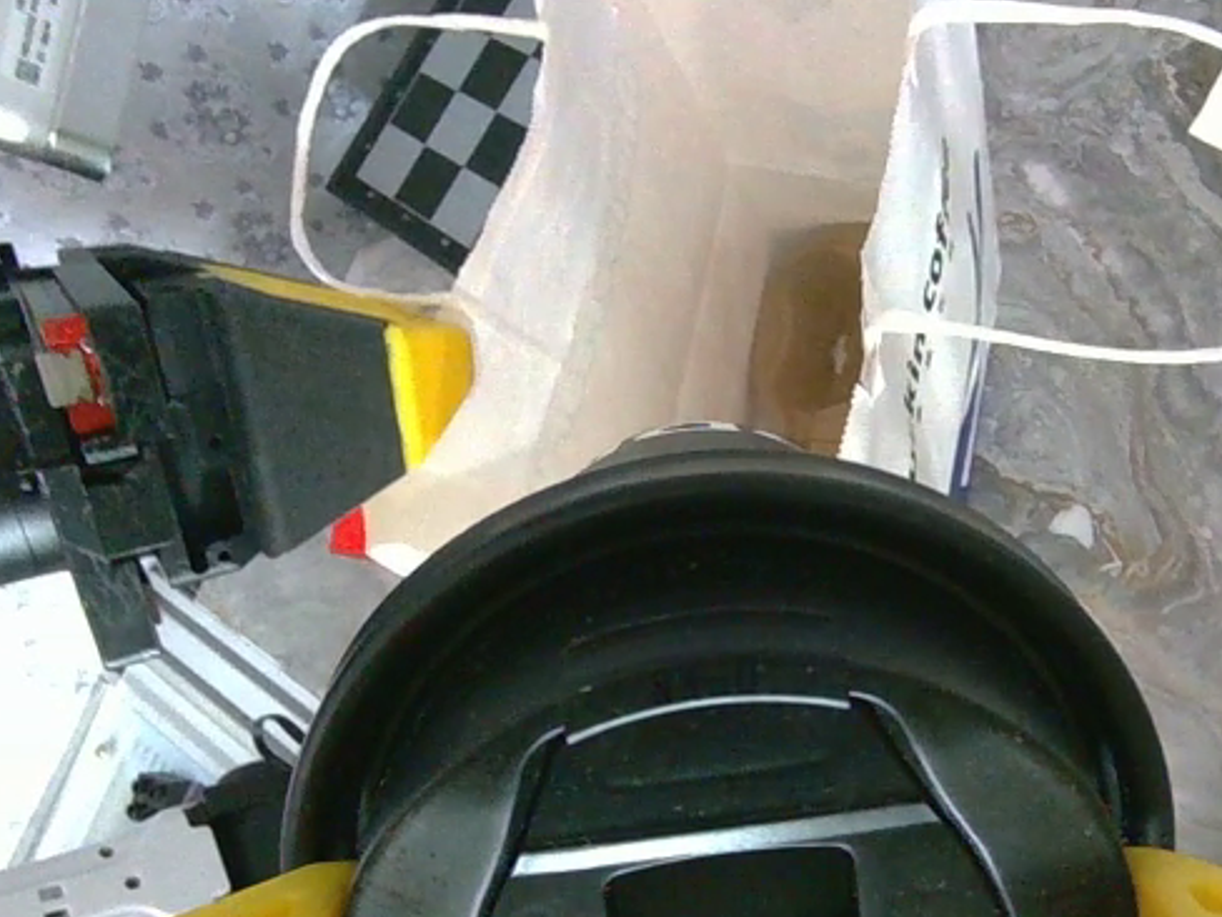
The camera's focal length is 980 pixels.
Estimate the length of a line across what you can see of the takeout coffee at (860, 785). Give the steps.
Actual size ≈ 8.4 cm
Edges: (291, 785), (1168, 785)
Size in pixels = 1168 − 291 = 877 px
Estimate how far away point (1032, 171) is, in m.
0.505
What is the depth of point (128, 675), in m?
0.715
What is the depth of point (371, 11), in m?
0.691
